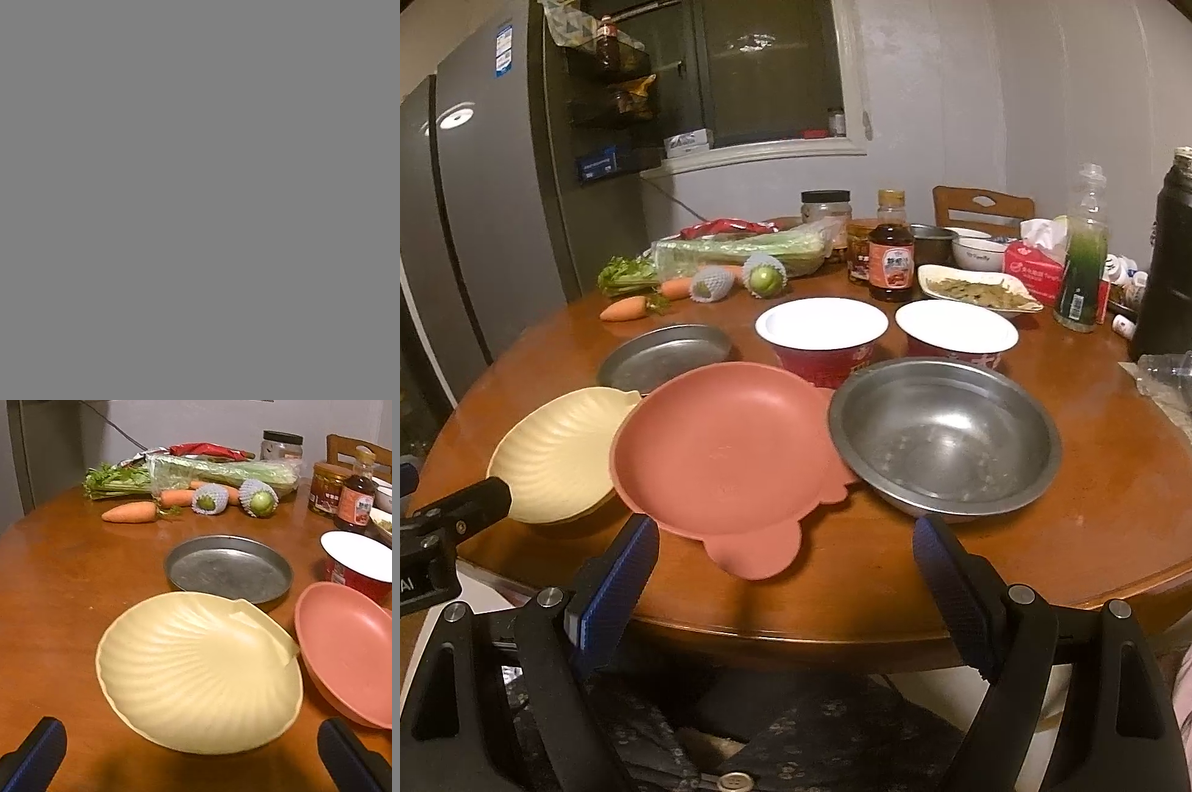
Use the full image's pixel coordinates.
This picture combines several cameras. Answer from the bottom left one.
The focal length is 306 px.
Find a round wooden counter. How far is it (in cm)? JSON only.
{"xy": [23, 602], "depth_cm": 30.0}
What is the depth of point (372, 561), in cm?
31.5
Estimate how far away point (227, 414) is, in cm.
118.0
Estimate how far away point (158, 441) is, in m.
1.270
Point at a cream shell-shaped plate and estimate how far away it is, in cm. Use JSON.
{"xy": [197, 672], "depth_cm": 23.1}
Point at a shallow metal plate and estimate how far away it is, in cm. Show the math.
Pixel: (228, 567)
Opposite edges: (168, 553), (292, 583)
Apparent size = √((292 − 168)² + (583 − 553)²) = 128 px
True size ≈ 14.3 cm
Distance = focal length × true size / apparent size = 306 × 14.3 / 128 = 34.2 cm
